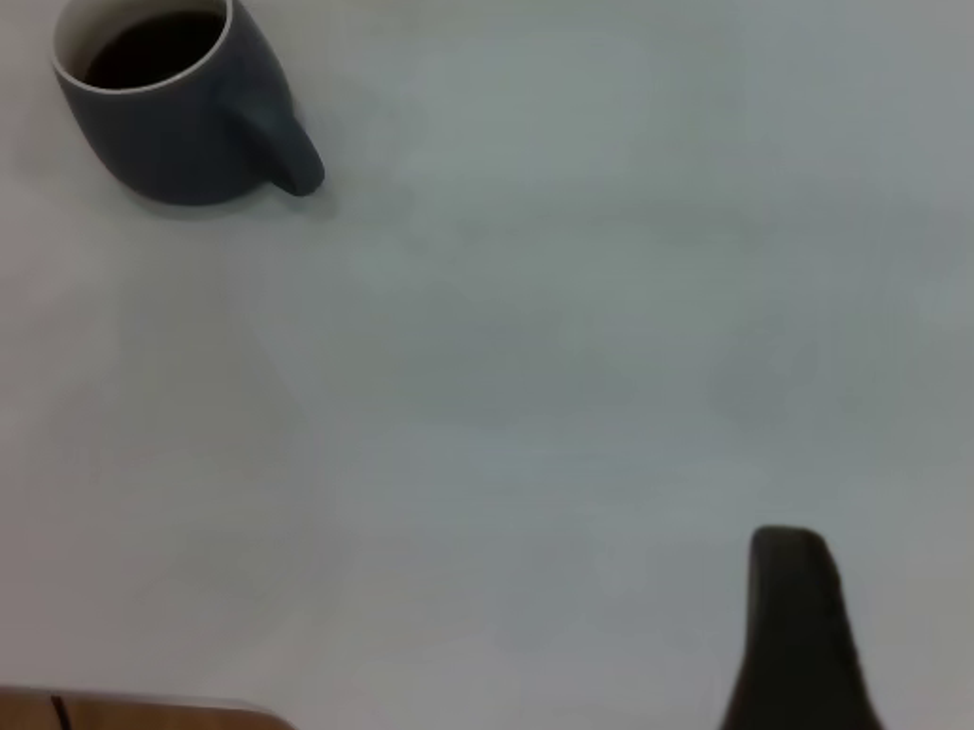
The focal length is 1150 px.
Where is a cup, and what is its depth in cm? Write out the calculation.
Position in the image: (178, 116)
Edge pixels: (86, 135), (272, 54)
Span in pixels = √((272 - 86)² + (135 - 54)²) = 203 px
Physical span ≈ 8.9 cm
Depth = focal length · physical span / span in pixels = 1150 · 8.9 / 203 = 50.4 cm
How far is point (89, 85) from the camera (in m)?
0.489
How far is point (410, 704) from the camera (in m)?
0.443
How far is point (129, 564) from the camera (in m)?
0.471
